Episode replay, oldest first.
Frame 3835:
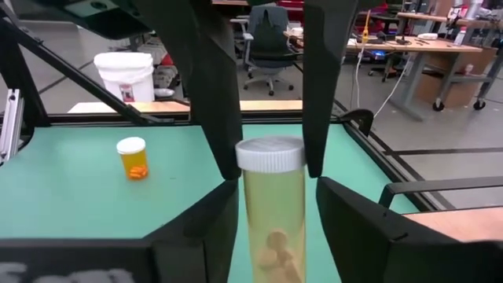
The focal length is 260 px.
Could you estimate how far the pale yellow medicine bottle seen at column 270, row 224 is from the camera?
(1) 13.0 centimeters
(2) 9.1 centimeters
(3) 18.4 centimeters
2
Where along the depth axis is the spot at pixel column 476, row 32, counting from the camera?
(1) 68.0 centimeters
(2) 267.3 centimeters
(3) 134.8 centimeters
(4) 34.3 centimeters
2
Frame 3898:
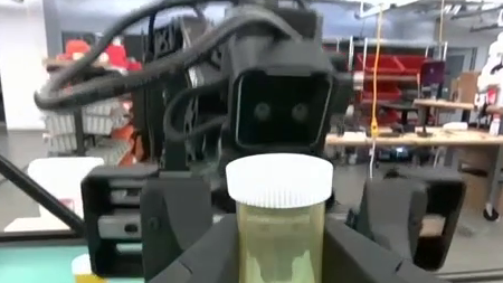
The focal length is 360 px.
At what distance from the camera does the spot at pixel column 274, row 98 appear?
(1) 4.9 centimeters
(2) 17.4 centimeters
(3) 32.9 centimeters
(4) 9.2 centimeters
2
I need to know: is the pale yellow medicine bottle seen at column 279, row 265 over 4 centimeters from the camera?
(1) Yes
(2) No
1
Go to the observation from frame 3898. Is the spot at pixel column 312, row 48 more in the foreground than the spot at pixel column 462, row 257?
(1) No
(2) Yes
2
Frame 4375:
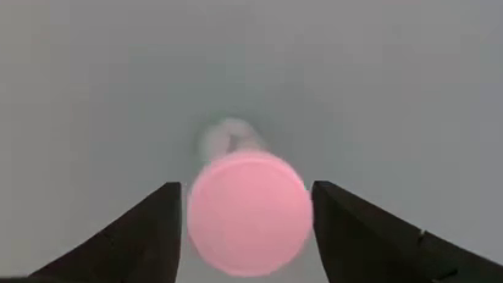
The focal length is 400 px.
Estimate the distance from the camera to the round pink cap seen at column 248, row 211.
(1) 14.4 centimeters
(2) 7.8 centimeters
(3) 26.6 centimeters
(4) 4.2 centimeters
2
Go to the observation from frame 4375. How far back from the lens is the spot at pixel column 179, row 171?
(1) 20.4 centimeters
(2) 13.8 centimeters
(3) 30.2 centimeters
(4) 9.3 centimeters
2
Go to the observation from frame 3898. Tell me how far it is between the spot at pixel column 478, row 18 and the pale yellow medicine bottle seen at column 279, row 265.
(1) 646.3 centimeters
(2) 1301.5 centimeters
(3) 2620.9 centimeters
1
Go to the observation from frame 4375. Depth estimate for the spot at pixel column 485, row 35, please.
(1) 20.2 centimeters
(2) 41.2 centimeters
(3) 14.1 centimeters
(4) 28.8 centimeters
3
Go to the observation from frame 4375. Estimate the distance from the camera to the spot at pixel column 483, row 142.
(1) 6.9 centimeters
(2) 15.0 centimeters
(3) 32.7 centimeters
2
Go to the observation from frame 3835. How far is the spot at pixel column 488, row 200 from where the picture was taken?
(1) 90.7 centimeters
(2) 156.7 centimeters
2
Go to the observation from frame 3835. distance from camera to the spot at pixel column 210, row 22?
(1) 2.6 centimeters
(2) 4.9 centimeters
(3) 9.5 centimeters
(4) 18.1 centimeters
3
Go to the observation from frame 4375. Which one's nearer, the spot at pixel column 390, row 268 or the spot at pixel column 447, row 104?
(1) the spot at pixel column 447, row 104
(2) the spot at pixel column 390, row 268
2
